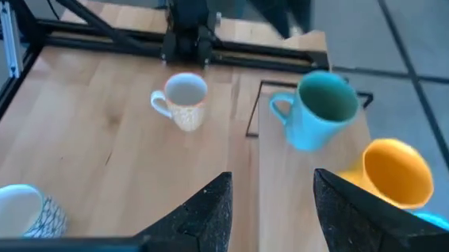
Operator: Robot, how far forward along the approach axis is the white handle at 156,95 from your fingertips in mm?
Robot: 395 millimeters
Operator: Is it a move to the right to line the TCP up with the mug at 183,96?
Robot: No
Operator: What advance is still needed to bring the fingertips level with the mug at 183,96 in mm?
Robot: 413 millimeters
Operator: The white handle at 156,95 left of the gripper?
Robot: Yes
